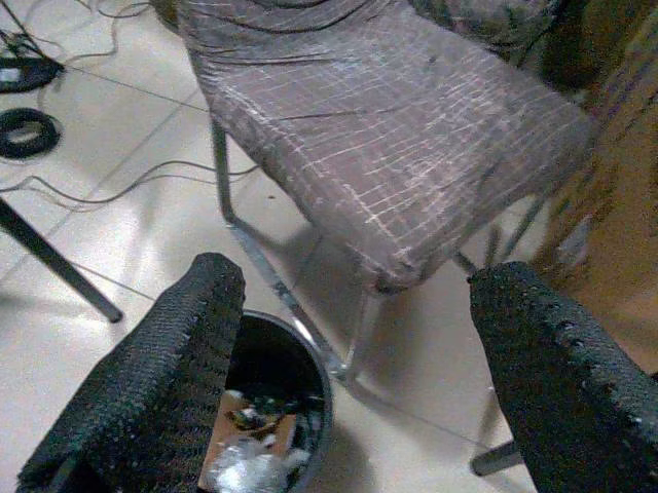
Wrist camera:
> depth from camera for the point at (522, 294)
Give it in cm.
Maybe 8.1 cm.
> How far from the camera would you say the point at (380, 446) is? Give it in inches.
The point at (380, 446) sits about 26.6 in away.
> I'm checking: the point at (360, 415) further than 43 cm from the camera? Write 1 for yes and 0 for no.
1
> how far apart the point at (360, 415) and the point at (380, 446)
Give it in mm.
About 57 mm, straight-line.
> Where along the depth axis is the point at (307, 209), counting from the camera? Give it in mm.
That's 459 mm.
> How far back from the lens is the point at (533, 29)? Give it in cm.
About 68.7 cm.
